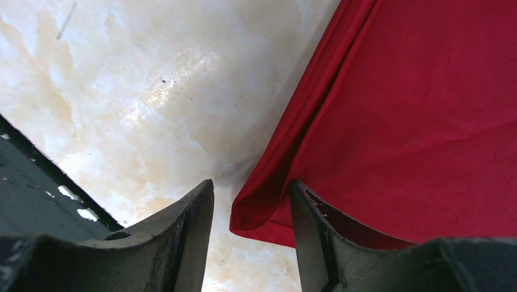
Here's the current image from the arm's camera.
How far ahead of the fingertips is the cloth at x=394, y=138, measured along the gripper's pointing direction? Looks like 2.2 cm.
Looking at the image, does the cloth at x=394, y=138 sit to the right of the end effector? Yes.
